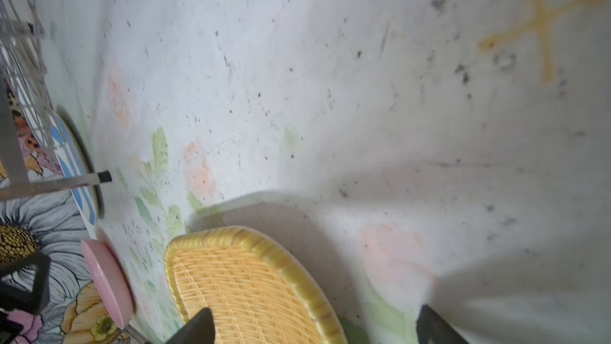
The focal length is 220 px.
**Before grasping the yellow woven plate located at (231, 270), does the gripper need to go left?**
Yes

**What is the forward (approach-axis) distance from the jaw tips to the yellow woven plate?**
5.5 cm

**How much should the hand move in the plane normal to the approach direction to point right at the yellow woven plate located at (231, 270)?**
Left 6.1 cm; down 3.1 cm

